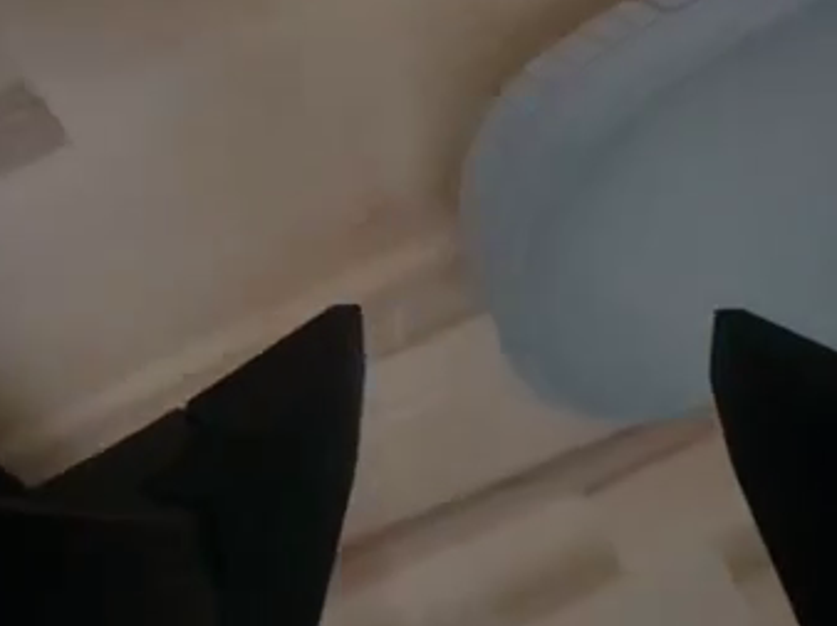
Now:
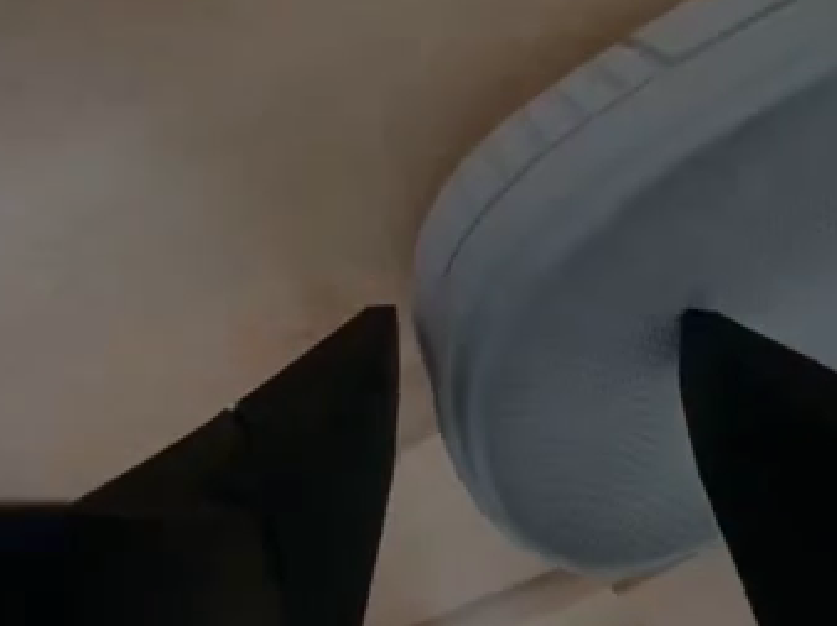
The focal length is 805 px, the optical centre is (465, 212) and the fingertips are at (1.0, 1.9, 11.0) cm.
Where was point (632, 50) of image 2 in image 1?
[639, 2]
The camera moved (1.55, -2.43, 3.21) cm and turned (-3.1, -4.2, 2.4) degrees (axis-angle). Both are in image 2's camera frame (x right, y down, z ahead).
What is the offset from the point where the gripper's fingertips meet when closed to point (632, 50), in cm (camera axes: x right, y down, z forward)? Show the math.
Match in image 1: (639, 2)
Lens distortion: small
Corrected for the turn = (639, 2) rotated by (3.1, 4.2, -2.4) degrees = (695, -58)
Shift in y = -58 - 50 = -108 px
Pixels from centre = -58 - 212 = -270 px
Depth = (focal length · move down - pixels from centre · move ahead) / shift = (805 · (-2.43) - (-270) · 3.21) / (-108) = (-1956.15 - (-866.7)) / (-108) = -1089.45 / (-108) = 10.1 cm
Right of the camera = (x - centre x) · depth / focal length = (632 - 465) · 10.1 / 805 = 2.1 cm
Down from the camera = (y - centre y) · depth / focal length = (50 - 212) · 10.1 / 805 = -2.0 cm
From the fingertips = (right, down, depth) - fingertips = (2.1, -2.0, 10.1) - (1.0, 1.9, 11.0) = (1.1, -3.9, -0.9) cm
Would the fingertips close on that exact spot? no
